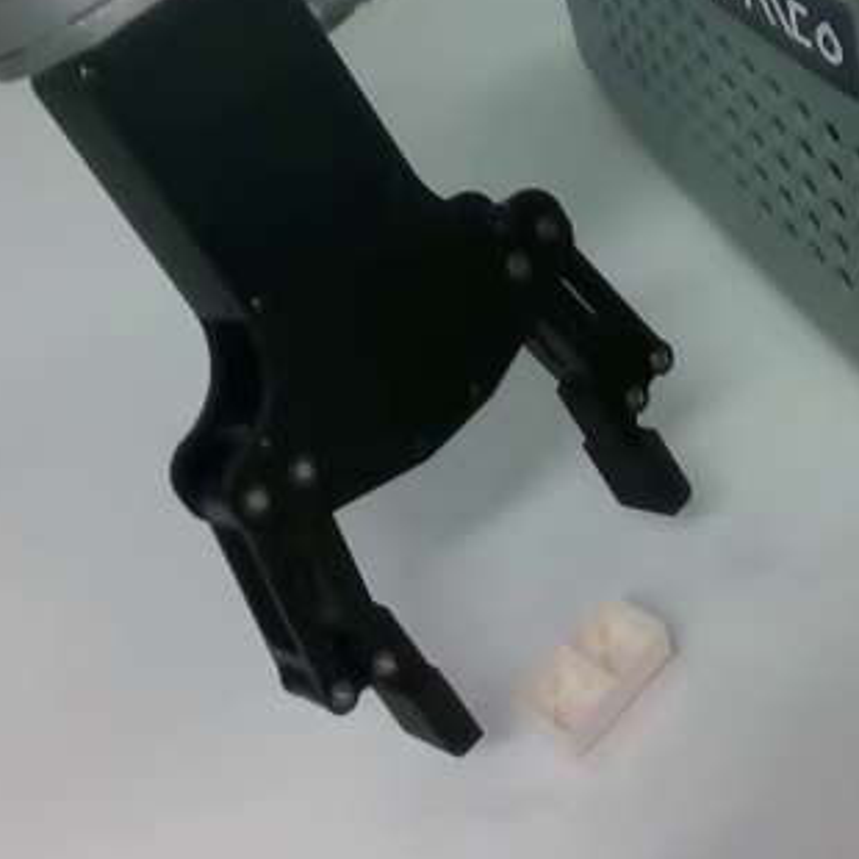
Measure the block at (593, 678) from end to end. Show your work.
Real span ~ 3.0 cm
Edge pixels: (551, 721), (657, 615)
Apparent span = sqrt((657 - 551)**2 + (721 - 615)**2) = 150 px
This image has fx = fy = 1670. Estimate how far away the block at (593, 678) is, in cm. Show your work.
Depth = focal length * real span / apparent span = 1670 * 3.0 / 150 = 33.4 cm
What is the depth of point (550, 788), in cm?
33.2
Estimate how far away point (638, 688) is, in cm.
34.2
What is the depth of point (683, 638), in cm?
35.0
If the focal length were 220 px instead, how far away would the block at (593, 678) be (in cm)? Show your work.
Depth = focal length * real span / apparent span = 220 * 3.0 / 150 = 4.4 cm
